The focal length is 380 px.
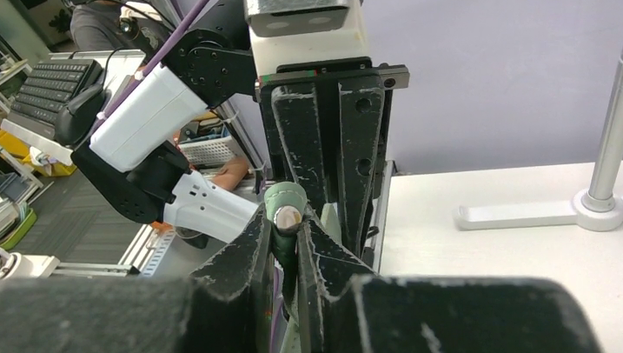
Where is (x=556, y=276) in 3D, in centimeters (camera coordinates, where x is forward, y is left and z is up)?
(51.2, -32.0, -13.0)

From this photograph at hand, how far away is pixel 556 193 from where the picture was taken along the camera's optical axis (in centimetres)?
59.4

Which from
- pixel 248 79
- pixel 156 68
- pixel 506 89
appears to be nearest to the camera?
pixel 248 79

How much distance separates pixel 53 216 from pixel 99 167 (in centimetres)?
290.1

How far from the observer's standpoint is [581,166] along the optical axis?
61.2cm

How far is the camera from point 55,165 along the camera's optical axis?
302.6 cm

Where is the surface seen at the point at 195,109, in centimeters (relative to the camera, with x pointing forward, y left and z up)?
(31.9, 10.1, 5.8)

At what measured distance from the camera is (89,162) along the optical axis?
0.386 metres

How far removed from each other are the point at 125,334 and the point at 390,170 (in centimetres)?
74.1

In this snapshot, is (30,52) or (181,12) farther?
(30,52)

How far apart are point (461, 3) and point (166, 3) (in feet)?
1.499

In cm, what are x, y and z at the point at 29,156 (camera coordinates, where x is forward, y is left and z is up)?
(322.1, 255.6, 17.7)

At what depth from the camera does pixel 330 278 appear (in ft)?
0.254

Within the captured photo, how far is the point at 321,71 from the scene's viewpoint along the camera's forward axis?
0.190 m

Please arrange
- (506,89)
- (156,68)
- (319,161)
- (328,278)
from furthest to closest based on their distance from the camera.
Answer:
(506,89) > (156,68) > (319,161) > (328,278)

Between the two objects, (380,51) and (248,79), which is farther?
(380,51)

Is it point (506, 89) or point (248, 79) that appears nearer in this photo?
point (248, 79)

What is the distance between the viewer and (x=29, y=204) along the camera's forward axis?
9.712ft

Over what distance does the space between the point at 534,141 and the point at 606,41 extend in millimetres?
184

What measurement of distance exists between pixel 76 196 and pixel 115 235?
85.2cm

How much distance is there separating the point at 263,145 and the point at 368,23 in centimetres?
34.6

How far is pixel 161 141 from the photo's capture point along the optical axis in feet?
1.186

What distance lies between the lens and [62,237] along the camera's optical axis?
243.9cm
